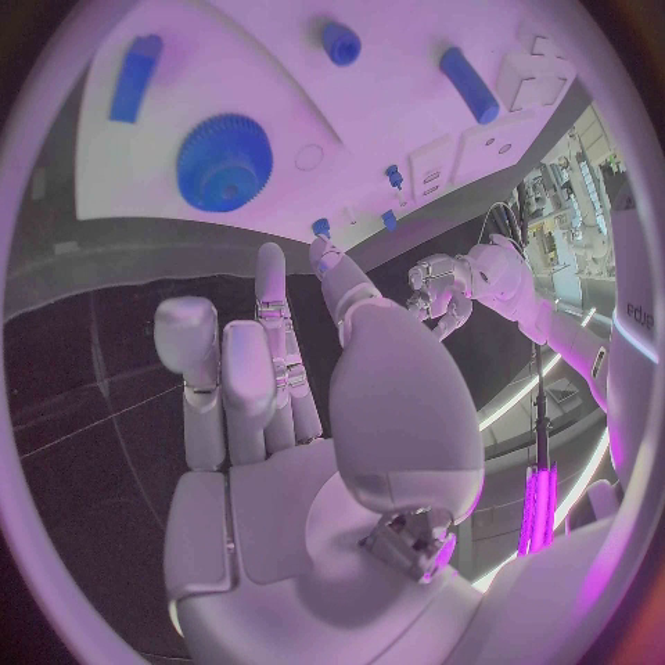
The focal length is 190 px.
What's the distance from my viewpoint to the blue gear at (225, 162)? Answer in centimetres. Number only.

7.5

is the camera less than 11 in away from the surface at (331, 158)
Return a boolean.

True

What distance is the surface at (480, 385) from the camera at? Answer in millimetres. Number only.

1059

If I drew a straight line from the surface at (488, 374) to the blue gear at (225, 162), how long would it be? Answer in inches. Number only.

63.2

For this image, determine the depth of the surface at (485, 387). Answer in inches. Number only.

41.7

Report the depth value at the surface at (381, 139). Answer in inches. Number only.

4.6

